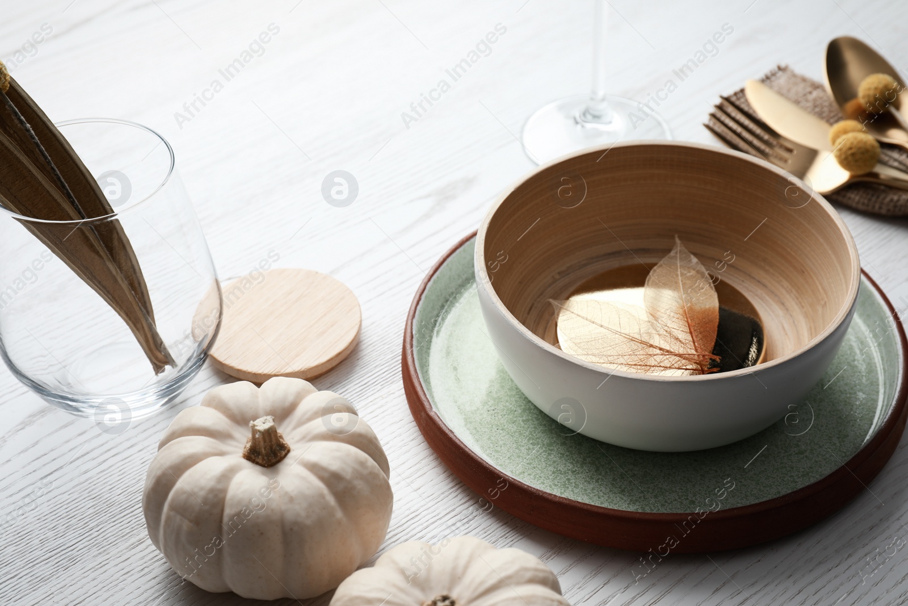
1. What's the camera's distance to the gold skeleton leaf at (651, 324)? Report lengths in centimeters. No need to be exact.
50 centimeters
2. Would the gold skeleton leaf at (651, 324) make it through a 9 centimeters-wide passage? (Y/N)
Y
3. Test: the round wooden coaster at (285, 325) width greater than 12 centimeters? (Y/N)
N
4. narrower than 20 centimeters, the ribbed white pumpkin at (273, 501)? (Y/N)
Y
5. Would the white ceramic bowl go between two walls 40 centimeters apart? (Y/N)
Y
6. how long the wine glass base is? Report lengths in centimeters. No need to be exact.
8 centimeters
